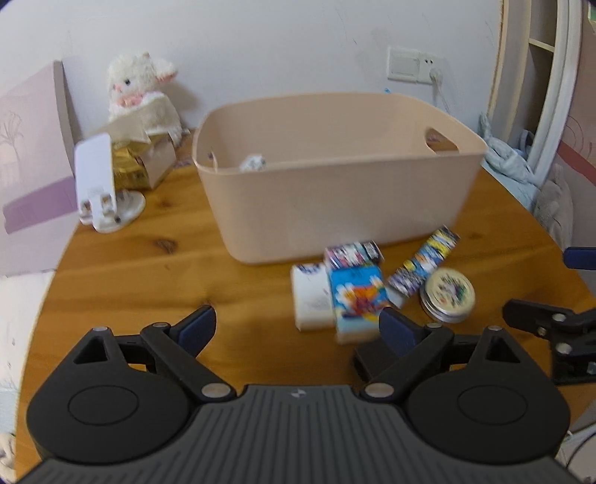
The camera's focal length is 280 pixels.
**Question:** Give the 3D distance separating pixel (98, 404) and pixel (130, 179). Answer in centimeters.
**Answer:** The distance is about 43.0 cm.

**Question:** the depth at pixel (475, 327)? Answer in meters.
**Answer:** 0.216 m or so.

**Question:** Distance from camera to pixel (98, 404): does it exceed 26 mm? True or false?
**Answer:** true

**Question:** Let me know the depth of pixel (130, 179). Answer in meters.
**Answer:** Depth: 0.381 m.

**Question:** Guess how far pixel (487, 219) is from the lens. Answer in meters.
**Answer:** 0.324 m.

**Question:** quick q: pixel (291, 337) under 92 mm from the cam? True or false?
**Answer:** false

